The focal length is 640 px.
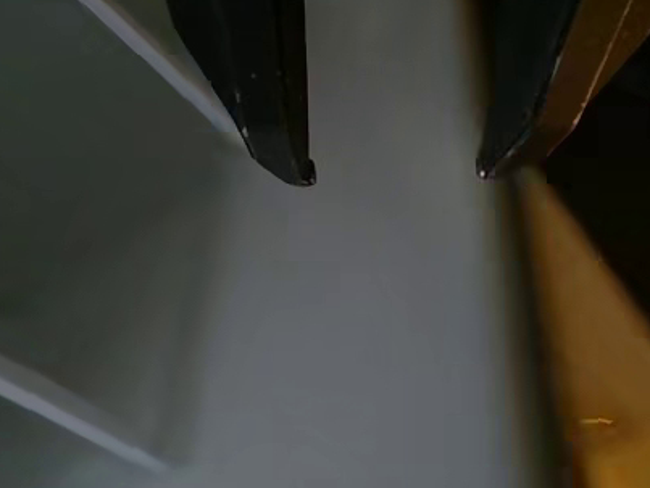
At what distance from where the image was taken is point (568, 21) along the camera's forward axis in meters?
0.070

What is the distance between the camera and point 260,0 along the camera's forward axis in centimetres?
7.1

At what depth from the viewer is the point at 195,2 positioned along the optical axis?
7.2cm

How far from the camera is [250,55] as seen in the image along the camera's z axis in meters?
0.076

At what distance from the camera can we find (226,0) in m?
0.070

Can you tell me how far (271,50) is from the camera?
0.076 metres
